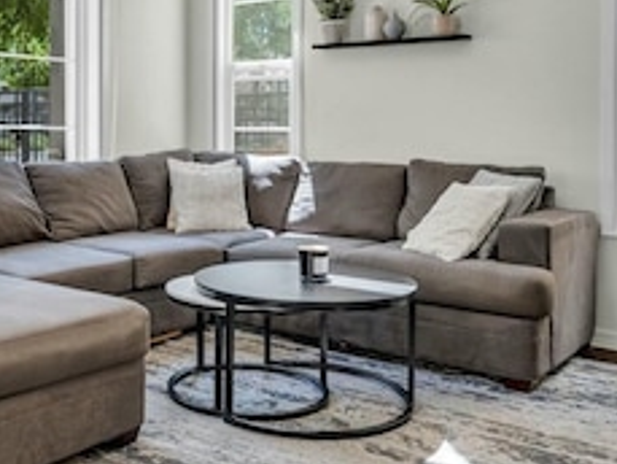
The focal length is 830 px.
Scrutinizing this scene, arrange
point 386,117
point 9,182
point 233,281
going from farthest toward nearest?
point 386,117 > point 9,182 > point 233,281

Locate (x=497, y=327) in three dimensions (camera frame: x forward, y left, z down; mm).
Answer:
(3734, -741, 375)

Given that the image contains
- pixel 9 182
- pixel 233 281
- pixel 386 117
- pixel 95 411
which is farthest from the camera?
pixel 386 117

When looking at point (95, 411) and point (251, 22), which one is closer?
point (95, 411)

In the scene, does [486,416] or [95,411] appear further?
[486,416]

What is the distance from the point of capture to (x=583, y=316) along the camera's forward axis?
4.36 metres

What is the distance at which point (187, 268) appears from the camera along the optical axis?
423cm

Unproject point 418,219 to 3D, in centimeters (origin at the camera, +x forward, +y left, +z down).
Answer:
(460, -55, -8)

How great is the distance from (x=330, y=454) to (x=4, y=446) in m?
1.09

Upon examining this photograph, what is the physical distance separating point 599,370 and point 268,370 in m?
1.51

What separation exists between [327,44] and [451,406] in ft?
7.85

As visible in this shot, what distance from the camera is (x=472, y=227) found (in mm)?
4044

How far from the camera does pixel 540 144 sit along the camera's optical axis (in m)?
4.63

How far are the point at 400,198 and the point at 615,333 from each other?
120 cm

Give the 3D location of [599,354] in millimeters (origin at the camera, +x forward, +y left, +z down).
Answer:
(4428, -1335, 556)

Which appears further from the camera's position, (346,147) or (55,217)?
(346,147)

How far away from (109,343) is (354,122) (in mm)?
2840

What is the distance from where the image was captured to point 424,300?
12.7ft

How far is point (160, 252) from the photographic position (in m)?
4.09

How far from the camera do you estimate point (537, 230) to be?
3844 mm

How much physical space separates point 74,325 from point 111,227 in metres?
2.11

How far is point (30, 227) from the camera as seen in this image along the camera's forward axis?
4135mm

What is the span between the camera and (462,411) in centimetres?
345
